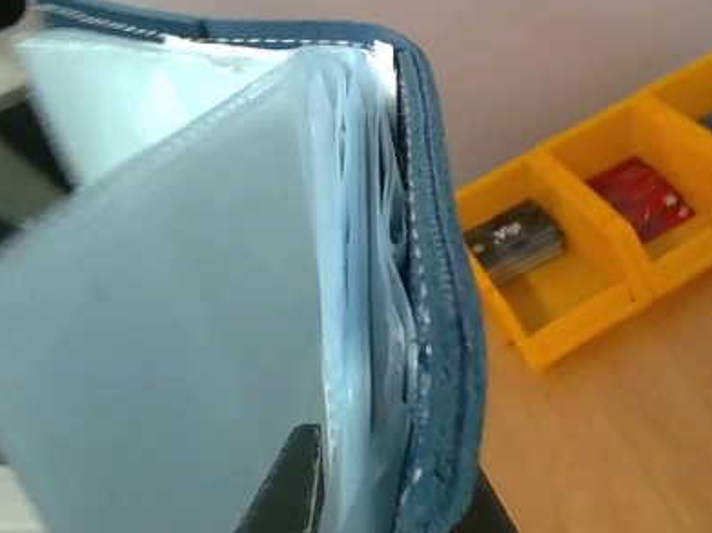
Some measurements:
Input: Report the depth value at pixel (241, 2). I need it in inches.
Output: 23.2 in
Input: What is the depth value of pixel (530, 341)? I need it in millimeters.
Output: 584 mm
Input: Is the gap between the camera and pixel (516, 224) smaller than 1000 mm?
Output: Yes
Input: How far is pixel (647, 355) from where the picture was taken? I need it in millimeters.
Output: 591 mm
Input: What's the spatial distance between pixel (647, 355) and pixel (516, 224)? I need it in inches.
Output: 6.7 in
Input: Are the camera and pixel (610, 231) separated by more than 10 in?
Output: Yes
